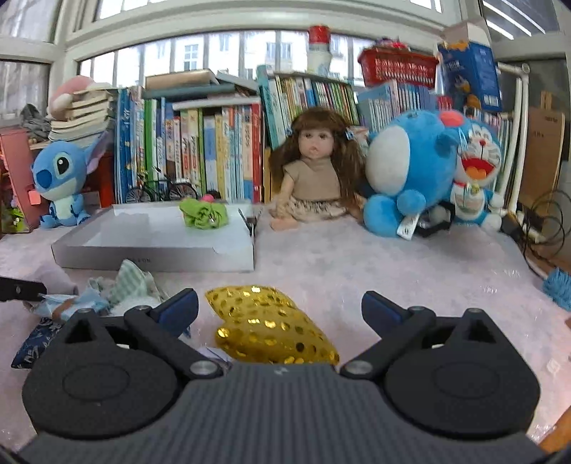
**What depth does the camera see the Doraemon plush seen at (474, 178) at in inches?**
~17.1 inches

**What is the Euclidean distance between the gold sequin pillow seen at (270, 327) and the Doraemon plush seen at (474, 178) in inches?**
~20.4 inches

**Am I right that the spot at pixel (252, 127) is closer to the camera than the gold sequin pillow seen at (270, 327), or not? Yes or no?**
no

